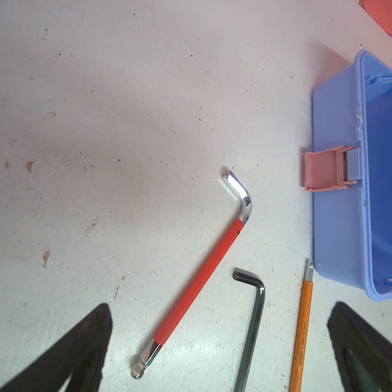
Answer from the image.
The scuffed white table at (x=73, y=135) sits 18.6 cm from the camera.
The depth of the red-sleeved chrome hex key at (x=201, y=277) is 20.9 cm.
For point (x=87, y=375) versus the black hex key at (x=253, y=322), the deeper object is the black hex key at (x=253, y=322).
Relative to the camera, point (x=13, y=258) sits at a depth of 16.8 cm.
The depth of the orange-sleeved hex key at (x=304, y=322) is 25.4 cm.
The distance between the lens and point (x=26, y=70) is 17.8 cm.
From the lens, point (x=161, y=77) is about 21.7 cm away.
